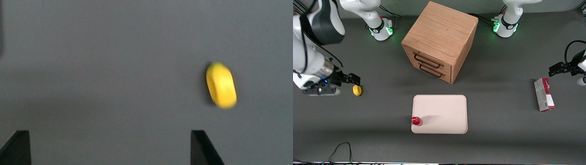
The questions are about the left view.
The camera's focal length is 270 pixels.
1. Give me the depth of the lemon at 220,84.
A: 0.283 meters
B: 0.892 meters
C: 0.503 meters
D: 0.160 meters
C
2. Tell me the sideways offset of the lemon at 220,84 relative to the end effector.
A: right by 0.186 meters
B: left by 0.186 meters
A
